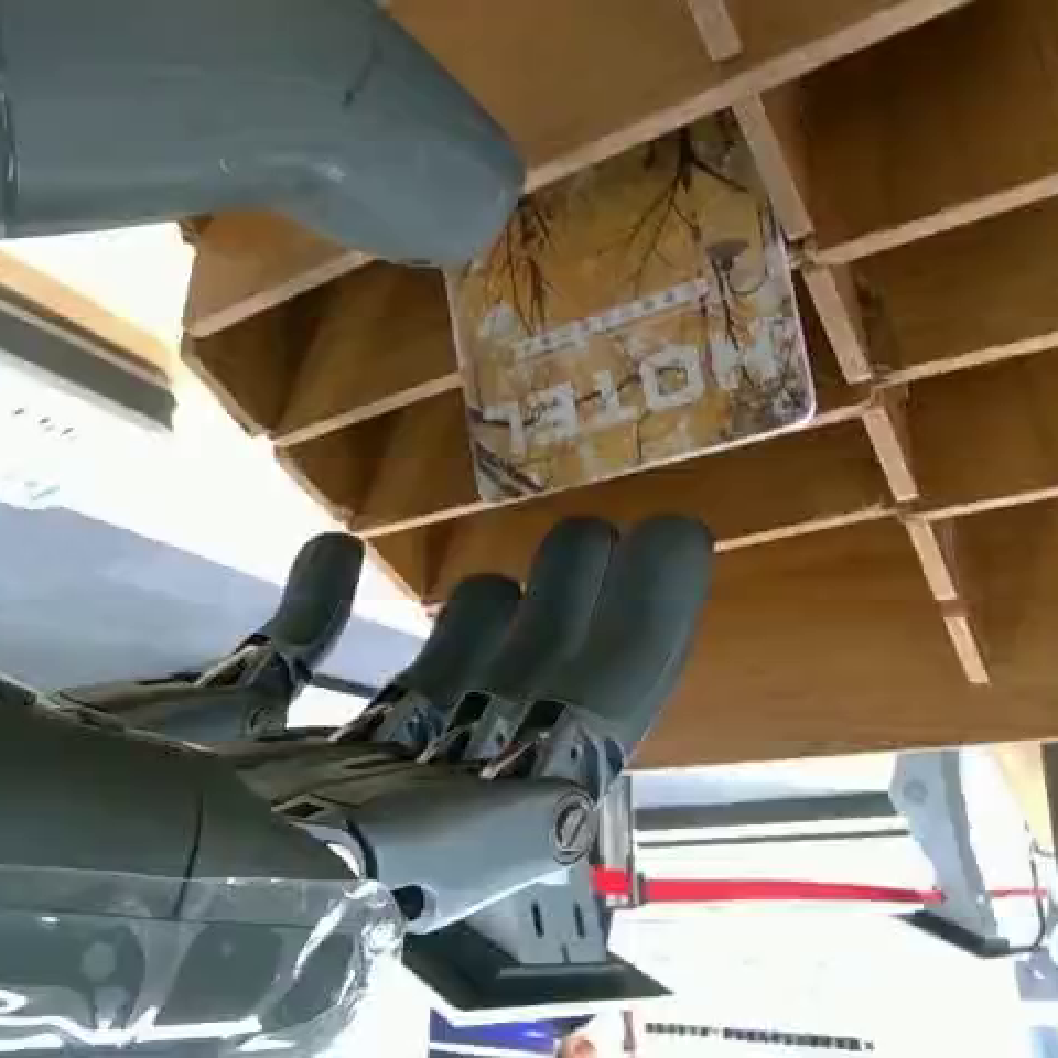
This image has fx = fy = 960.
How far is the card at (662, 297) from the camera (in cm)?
14.2
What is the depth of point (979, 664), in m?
0.178
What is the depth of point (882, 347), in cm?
14.0
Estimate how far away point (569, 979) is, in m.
1.358
